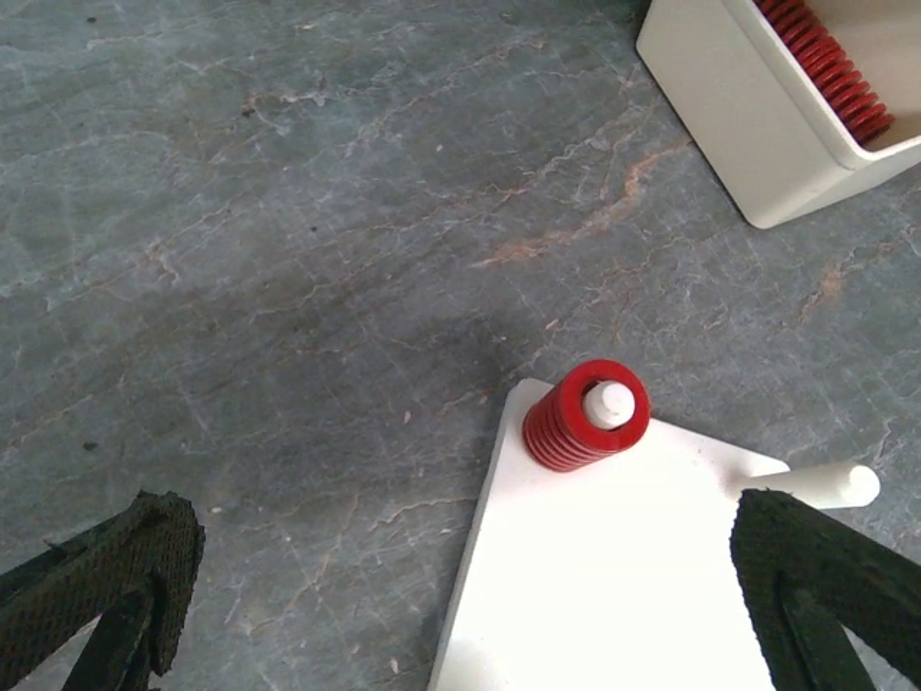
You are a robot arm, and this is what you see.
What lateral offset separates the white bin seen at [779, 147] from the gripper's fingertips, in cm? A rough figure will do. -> That's 14 cm right.
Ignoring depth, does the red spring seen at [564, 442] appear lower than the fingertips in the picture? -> No.
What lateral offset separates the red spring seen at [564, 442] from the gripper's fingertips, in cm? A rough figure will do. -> That's 3 cm right.
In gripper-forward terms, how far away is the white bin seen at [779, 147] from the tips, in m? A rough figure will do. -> 0.21 m.
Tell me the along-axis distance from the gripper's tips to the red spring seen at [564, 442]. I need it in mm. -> Approximately 81 mm.
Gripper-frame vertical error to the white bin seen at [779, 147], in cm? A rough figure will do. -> Shift 5 cm up.
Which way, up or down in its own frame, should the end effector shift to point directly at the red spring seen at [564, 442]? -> Move down.
